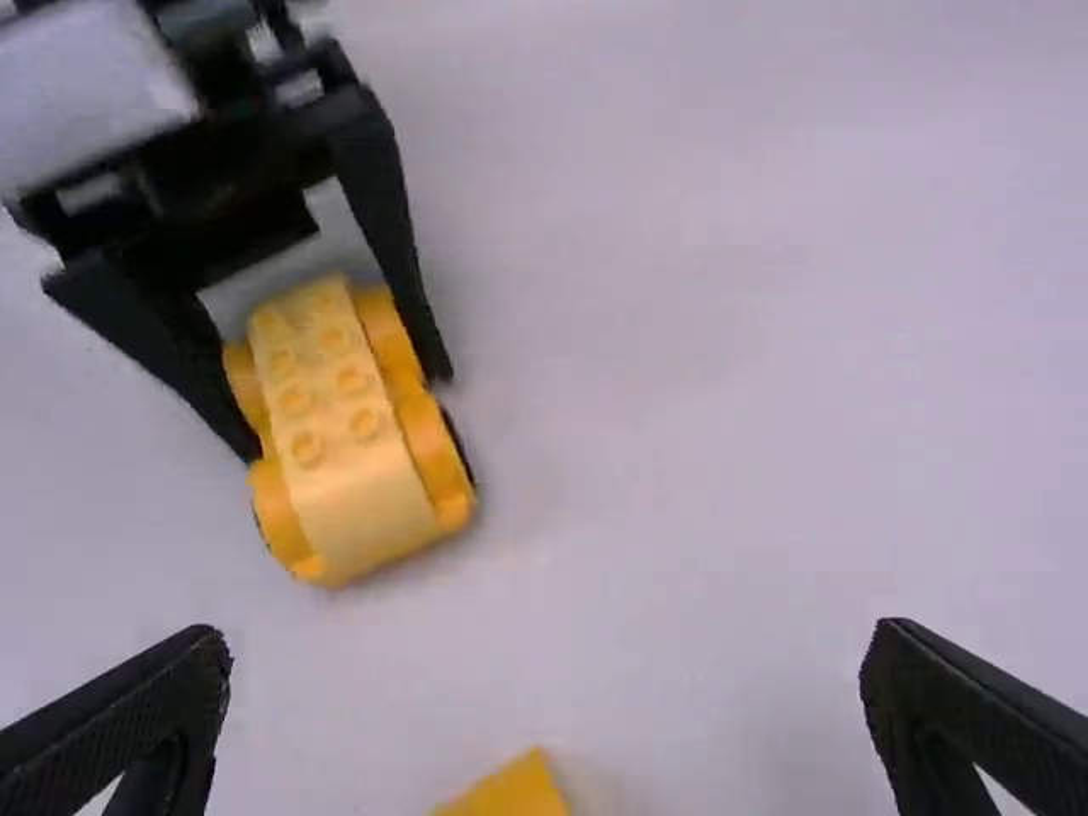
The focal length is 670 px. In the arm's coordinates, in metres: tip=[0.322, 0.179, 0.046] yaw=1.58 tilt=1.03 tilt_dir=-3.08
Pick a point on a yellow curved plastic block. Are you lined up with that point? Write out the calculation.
Yellow curved plastic block: pixel (361, 483)
Spot straight below the gripper: (585, 739)
Gap right in the picture ≈ -0.053 m
Gap up in the picture ≈ 0.054 m
Picture right, in the arm's axes = (cos(yaw), sin(yaw)) = (cos(1.58), sin(1.58)) = (-0.009, 1.000)
Picture up, in the arm's axes = (-sin(yaw), cos(yaw)) = (-1.000, -0.009)
Move = gap right · picture right + gap up · picture up = -0.053 · (-0.009, 1.000) + 0.054 · (-1.000, -0.009) = (-0.054, -0.053) m
Goal = tip + move = (0.322, 0.179) + (-0.054, -0.053) = (0.268, 0.126) m
Distance to move = √((-0.054)² + (-0.053)²) = 0.076 m
Lined up (within 0.02 m)? 0.076 ≥ 0.02, so no
